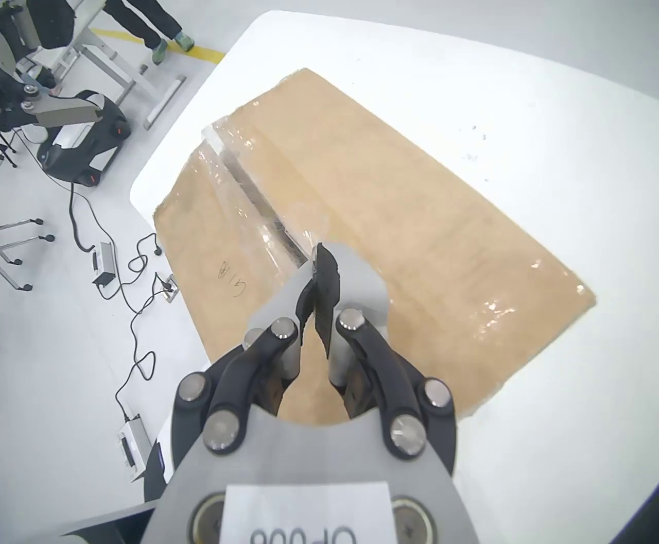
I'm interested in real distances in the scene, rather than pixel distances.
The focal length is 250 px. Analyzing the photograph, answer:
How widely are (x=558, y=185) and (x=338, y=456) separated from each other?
0.39m

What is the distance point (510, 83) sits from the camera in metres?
0.32

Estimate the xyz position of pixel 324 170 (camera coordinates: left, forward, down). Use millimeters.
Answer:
(-3, 202, -77)

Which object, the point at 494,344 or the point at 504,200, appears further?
the point at 504,200

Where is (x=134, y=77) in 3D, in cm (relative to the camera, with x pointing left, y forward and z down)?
(125.5, 155.2, -127.2)

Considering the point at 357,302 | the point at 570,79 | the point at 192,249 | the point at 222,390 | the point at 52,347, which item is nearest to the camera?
the point at 222,390

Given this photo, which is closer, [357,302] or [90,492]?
[357,302]

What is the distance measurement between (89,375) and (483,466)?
1.92 metres

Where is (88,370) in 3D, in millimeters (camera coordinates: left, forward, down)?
(1356, 1369, 619)

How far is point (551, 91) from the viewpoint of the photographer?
300mm

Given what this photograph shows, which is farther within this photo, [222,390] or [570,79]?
[570,79]

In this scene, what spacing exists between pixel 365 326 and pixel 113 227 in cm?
207.1

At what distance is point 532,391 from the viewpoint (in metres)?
0.24

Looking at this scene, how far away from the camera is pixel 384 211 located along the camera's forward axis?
176 mm

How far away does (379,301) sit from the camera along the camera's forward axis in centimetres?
9.7

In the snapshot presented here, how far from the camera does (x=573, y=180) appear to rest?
27.2cm

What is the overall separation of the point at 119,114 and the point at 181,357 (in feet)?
6.04

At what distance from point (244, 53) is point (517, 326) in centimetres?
74.3

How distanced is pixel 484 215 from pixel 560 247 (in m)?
0.21

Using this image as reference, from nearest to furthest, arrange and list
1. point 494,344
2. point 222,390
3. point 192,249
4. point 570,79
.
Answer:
point 222,390, point 494,344, point 192,249, point 570,79

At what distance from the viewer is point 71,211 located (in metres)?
1.83

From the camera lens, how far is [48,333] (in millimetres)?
1603

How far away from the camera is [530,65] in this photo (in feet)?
1.04
